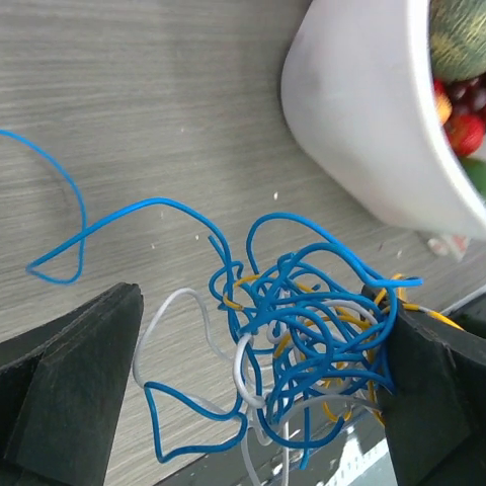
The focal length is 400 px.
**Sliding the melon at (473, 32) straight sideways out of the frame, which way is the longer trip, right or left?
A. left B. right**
A

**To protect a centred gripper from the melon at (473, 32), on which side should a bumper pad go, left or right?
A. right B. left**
A

